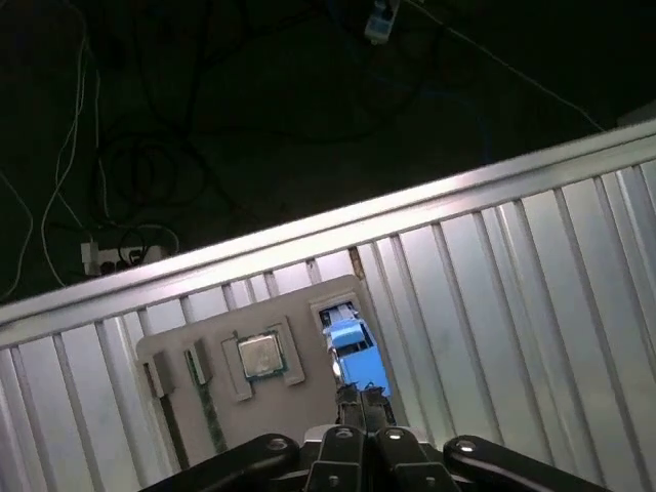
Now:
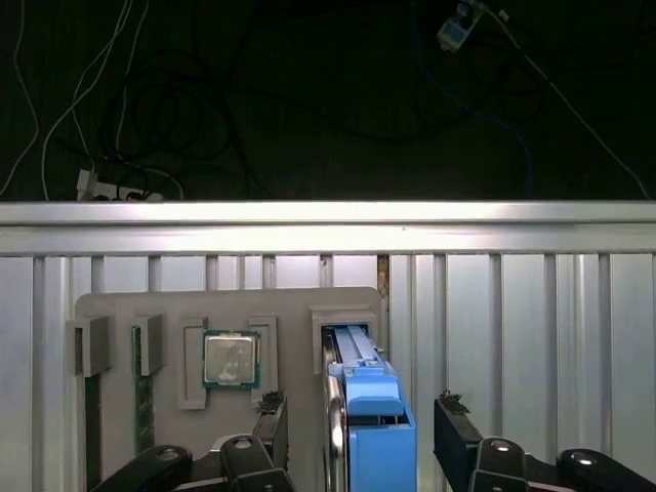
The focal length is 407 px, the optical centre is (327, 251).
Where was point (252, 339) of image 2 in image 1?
[273, 336]
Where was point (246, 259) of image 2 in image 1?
[252, 280]
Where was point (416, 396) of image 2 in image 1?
[406, 345]
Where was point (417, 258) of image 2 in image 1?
[378, 243]
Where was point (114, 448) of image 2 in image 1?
[194, 445]
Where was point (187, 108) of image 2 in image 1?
[160, 162]
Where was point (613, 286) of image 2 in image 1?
[531, 221]
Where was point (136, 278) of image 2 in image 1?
[175, 316]
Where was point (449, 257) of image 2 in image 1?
[402, 235]
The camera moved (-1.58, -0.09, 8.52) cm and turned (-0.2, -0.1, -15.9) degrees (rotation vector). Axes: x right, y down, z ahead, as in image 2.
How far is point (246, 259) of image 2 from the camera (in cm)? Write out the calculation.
Match in image 1: (252, 280)
Lens distortion: small
Without the rotation = (252, 280) rotated by (0.2, 0.1, 15.9) degrees = (248, 257)
Shift in x = 248 - 246 = 2 px, too small to triangulate
Depth by eye ~ 28.1 cm
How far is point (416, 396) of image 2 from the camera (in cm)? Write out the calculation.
Match in image 1: (406, 345)
Lens distortion: small
Without the rotation = (406, 345) rotated by (0.2, 0.1, 15.9) degrees = (378, 362)
Shift in x = 378 - 416 = -38 px
Pixels from centre = 378 - 327 = 51 px
Depth = (focal length * move right - pixels from centre * move ahead) / shift = (407 * (-1.58) - 51 * 8.52) / (-38) = (-643.06 - 434.52) / (-38) = -1077.58 / (-38) = 28.4 cm
